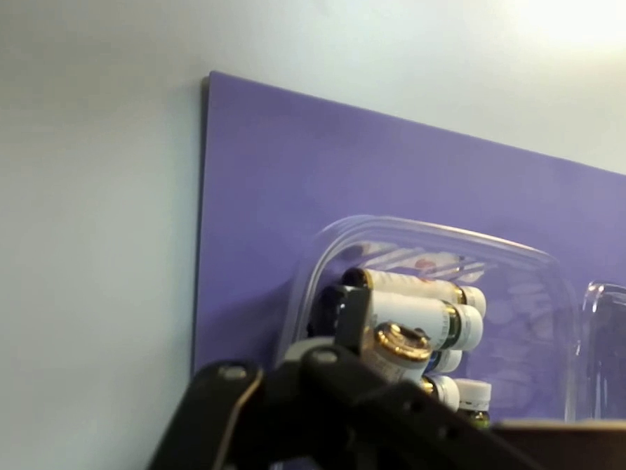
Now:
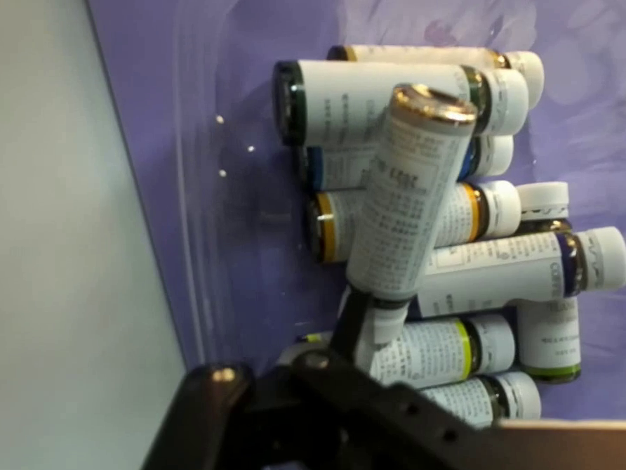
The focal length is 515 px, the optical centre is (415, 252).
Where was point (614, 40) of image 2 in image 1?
[532, 285]
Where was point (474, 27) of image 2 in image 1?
[447, 264]
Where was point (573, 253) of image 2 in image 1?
hidden
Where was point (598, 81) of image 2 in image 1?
[519, 311]
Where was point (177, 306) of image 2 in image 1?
hidden
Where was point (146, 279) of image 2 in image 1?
hidden
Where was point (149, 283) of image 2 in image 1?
hidden
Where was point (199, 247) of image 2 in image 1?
hidden
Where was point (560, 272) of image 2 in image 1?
hidden
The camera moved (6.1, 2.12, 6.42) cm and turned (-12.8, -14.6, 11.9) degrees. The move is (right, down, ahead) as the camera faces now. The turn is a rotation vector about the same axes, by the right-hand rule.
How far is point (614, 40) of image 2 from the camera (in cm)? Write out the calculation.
Match in image 1: (532, 285)
Lens distortion: small
Corrected for the turn = (532, 285) rotated by (12.8, 14.6, -11.9) degrees = (677, 124)
Disparity in y = 124 - 40 = 84 px
Pixels from centre = 124 - 252 = -128 px
Depth = (focal length * move down - pixels from centre * move ahead) / disparity = (515 * 2.12 - (-128) * 6.42) / 84 = (1091.8 - (-821.76)) / 84 = 1913.56 / 84 = 22.8 cm
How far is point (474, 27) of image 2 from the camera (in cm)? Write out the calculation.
Match in image 1: (447, 264)
Lens distortion: small
Corrected for the turn = (447, 264) rotated by (12.8, 14.6, -11.9) degrees = (575, 124)
Disparity in x = 575 - 474 = 101 px
Pixels from centre = 575 - 415 = 160 px
Depth = (focal length * move right - pixels from centre * move ahead) / disparity = (515 * 6.1 - 160 * 6.42) / 101 = (3141.5 - 1027.2) / 101 = 2114.3 / 101 = 20.9 cm
